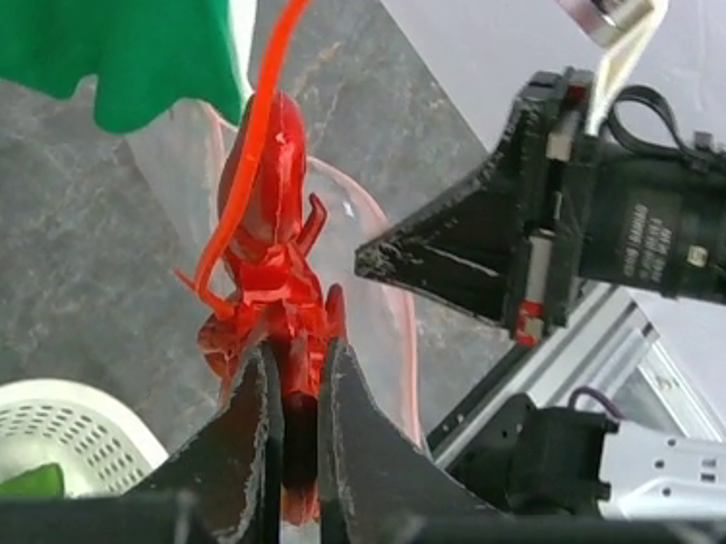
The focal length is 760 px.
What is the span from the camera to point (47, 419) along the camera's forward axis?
17.52 inches

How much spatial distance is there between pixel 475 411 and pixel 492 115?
0.318 metres

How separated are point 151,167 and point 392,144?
9.65 inches

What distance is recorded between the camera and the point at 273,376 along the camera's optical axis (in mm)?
125

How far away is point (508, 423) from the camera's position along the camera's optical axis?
69.0 cm

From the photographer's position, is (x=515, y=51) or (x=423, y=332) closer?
(x=423, y=332)

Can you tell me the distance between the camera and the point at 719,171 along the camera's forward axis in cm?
28.5

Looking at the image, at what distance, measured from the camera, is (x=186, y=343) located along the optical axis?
0.561 m

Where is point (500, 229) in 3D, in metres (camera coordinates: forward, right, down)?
(0.322, 0.057, -0.018)

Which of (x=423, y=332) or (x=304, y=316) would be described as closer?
(x=304, y=316)

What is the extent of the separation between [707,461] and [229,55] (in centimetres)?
40.8

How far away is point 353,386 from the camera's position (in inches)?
4.78

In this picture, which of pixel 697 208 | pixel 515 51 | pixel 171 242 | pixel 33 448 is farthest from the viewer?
pixel 515 51

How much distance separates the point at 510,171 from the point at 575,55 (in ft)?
1.584

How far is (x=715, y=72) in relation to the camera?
0.667 meters

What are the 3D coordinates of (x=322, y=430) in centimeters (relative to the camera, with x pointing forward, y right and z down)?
(10.1, -0.6, 2.1)

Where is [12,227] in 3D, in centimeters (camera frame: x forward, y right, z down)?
(51.9, -24.7, -3.2)

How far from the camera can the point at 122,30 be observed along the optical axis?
0.930 ft

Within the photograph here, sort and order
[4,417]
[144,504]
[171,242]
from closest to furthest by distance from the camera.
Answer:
[144,504] < [4,417] < [171,242]

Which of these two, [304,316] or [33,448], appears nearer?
[304,316]

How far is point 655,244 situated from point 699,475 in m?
0.278

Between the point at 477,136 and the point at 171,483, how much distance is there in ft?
2.467

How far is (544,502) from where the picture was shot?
0.538m
